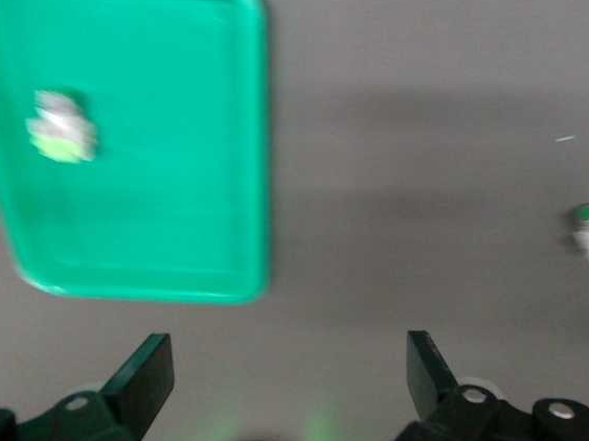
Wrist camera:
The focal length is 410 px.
A gripper closing on the green button needs an opening of about 68 mm.
Looking through the camera, the green tray is about 378 mm away.
